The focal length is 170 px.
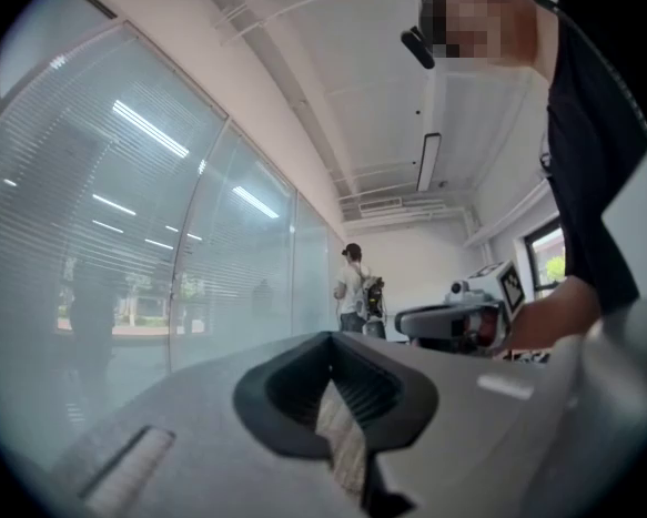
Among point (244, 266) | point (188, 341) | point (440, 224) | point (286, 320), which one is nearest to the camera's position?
point (188, 341)

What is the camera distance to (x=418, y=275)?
9.983ft

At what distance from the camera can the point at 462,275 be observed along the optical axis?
2724 mm

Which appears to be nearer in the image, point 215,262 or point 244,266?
point 215,262

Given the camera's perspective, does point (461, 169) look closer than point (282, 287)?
No

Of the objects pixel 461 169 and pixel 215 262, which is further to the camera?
pixel 461 169

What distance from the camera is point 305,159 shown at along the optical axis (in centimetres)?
214.0

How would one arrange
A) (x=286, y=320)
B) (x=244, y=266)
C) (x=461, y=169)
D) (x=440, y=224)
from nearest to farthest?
1. (x=244, y=266)
2. (x=286, y=320)
3. (x=461, y=169)
4. (x=440, y=224)

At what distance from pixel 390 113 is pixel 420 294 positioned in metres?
3.089

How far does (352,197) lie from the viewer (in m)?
3.571

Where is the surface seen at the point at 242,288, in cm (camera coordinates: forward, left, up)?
(98.8, 50.9, -19.3)

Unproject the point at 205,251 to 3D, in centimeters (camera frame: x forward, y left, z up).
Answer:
(77.7, 62.3, 3.5)

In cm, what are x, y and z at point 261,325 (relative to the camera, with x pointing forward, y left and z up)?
(109.1, 43.1, -47.0)

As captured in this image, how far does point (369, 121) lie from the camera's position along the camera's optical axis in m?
1.946

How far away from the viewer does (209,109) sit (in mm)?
733

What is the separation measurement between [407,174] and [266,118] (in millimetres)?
2734

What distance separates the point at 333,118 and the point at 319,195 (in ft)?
3.853

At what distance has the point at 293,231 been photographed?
1.656 metres

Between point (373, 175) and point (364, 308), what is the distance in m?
2.503

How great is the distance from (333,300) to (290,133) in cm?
238.2

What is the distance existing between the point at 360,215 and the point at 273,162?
8.680 ft

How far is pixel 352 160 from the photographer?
2642mm

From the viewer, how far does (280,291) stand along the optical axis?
135.5 centimetres
